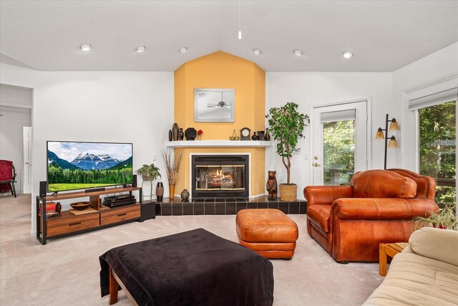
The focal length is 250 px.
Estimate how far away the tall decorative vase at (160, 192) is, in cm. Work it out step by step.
Edge pixels: (159, 181), (159, 202)
Real span: about 36.5 cm
Apparent span = 202 - 181 = 21 px
Depth = focal length * real span / apparent span = 250 * 36.5 / 21 = 434.5 cm
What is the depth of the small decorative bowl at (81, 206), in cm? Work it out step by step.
Edge pixels: (70, 206), (90, 204)
Real span: about 28.9 cm
Apparent span = sqrt((90 - 70)^2 + (206 - 204)^2) = 20 px
Depth = focal length * real span / apparent span = 250 * 28.9 / 20 = 361.2 cm
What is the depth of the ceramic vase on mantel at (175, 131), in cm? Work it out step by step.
Edge pixels: (175, 122), (175, 140)
Real span: about 33.7 cm
Apparent span = 140 - 122 = 18 px
Depth = focal length * real span / apparent span = 250 * 33.7 / 18 = 468.1 cm
